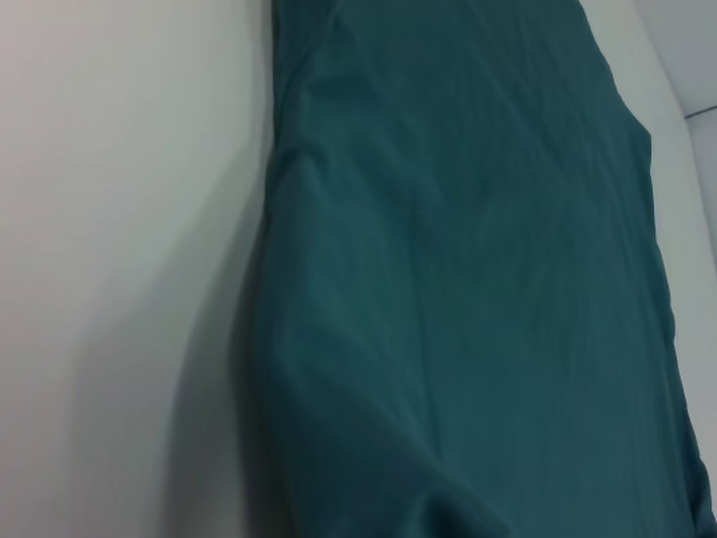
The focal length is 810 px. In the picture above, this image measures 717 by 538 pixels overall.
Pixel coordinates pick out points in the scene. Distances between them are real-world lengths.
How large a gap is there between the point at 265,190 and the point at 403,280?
0.234 ft

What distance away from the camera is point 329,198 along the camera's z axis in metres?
0.26

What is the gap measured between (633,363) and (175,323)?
1.460ft

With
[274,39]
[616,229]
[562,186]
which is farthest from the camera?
[616,229]

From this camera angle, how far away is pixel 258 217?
23.7cm

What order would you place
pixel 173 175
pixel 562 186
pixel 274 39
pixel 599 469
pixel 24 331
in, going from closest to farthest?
pixel 24 331 < pixel 173 175 < pixel 274 39 < pixel 599 469 < pixel 562 186

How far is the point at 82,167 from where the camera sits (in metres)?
0.18

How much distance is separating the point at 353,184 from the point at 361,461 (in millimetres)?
101

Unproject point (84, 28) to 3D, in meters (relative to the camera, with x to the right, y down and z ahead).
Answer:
(-0.065, -0.058, 0.197)

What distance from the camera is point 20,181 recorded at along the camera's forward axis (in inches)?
6.67

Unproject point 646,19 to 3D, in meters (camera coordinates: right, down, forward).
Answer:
(0.383, -0.332, 1.104)

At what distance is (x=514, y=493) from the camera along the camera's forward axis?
334mm

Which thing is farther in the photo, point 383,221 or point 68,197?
point 383,221

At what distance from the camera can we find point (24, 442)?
154 millimetres

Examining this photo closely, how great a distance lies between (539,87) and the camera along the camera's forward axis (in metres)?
0.56

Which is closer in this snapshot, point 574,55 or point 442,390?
point 442,390

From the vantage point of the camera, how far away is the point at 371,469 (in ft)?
0.71

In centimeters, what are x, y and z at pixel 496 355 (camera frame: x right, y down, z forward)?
(6.1, 3.8, 35.9)

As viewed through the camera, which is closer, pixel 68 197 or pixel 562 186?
pixel 68 197

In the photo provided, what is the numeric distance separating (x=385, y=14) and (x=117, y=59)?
0.576 feet

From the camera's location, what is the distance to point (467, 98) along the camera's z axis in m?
0.42

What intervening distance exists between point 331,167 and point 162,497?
125 millimetres

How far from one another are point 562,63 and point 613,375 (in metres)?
0.25
